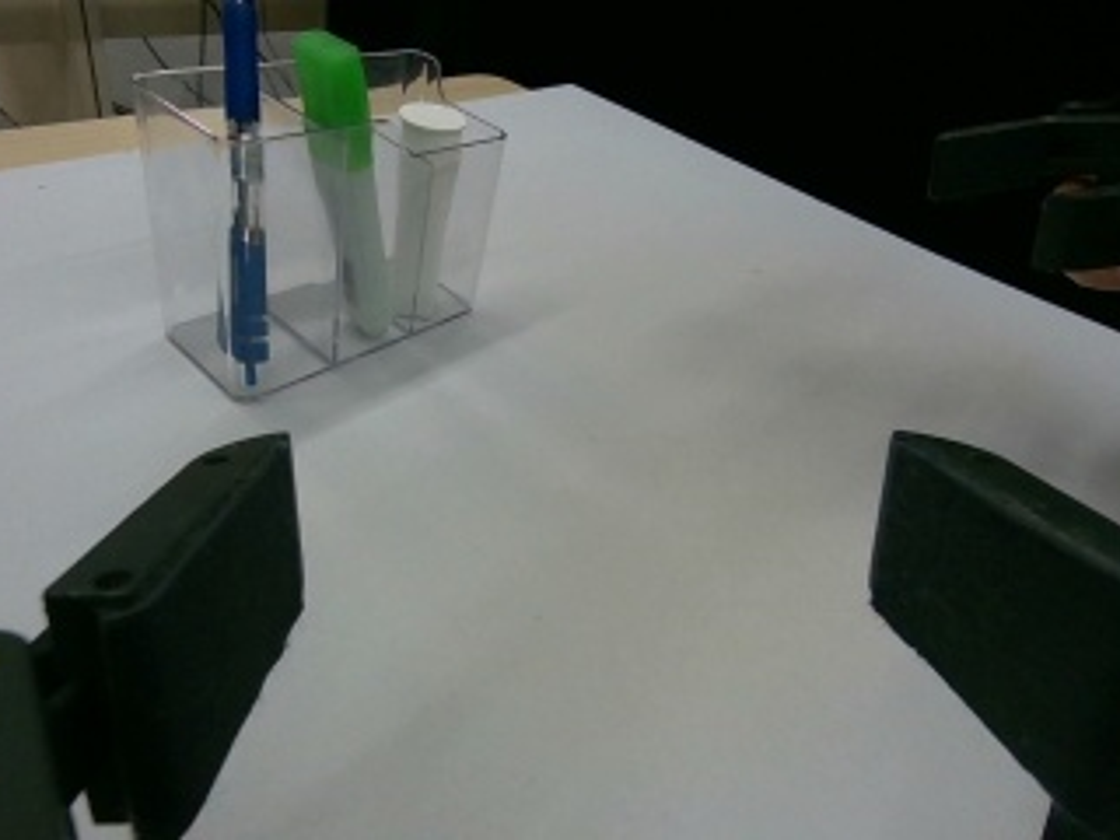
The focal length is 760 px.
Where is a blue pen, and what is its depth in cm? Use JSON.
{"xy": [243, 309], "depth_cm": 26.3}
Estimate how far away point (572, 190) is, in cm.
50.1
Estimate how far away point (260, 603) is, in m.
0.088
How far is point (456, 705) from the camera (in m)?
0.210
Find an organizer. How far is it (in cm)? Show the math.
Location: (376, 194)
Endpoints: (154, 240), (492, 200)
Apparent size = sqrt((492 - 154)**2 + (240 - 200)**2) = 340 px
True size ~ 13.1 cm
Distance = focal length * true size / apparent size = 760 * 13.1 / 340 = 29.3 cm
